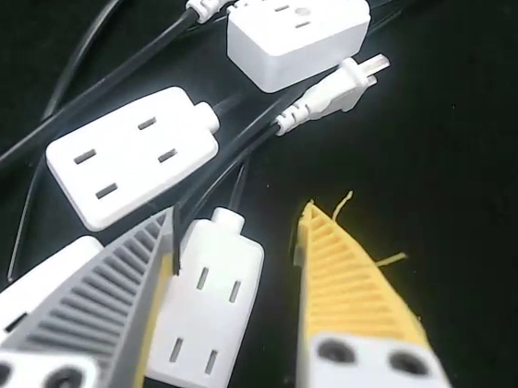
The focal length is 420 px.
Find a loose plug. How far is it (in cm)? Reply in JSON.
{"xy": [333, 93], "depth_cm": 16.0}
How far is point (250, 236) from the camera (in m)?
0.160
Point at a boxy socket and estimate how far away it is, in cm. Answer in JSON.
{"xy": [299, 28], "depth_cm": 14.8}
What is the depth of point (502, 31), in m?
0.225
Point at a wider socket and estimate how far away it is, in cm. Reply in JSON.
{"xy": [134, 152], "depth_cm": 13.2}
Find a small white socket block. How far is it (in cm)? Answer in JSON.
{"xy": [208, 305], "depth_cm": 13.0}
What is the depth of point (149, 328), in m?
0.096
